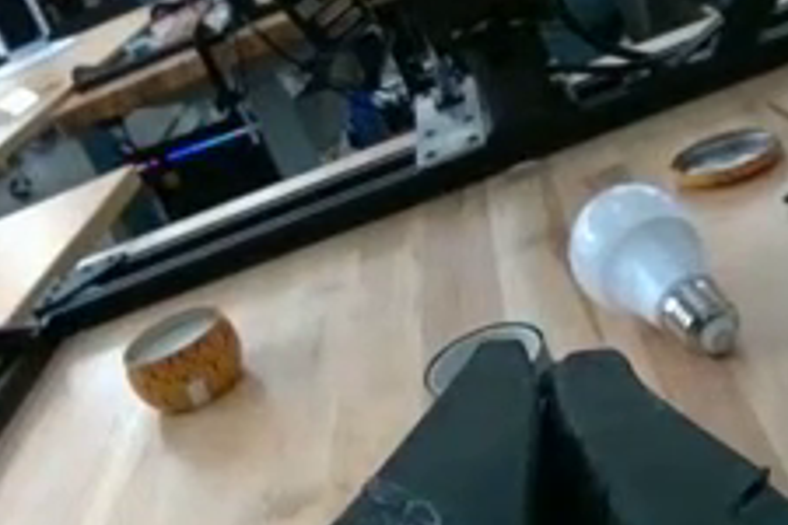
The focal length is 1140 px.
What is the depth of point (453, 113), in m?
0.843
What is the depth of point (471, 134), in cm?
78.3
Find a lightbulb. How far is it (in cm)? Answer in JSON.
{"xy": [635, 246], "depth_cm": 47.7}
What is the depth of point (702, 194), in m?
0.604
